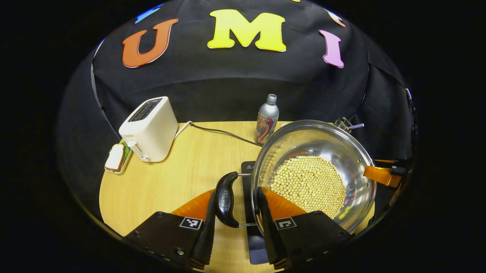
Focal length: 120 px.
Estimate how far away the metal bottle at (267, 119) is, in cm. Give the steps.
Actual size ≈ 5.7 cm
Endpoints: (257, 117), (277, 121)
Size in pixels = √((277 − 257)² + (121 − 117)²) = 20 px
Distance = focal length × actual size / size in pixels = 120 × 5.7 / 20 = 34.2 cm
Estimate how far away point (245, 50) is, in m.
0.378
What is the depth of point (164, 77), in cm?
39.4
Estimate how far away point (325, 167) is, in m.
0.216
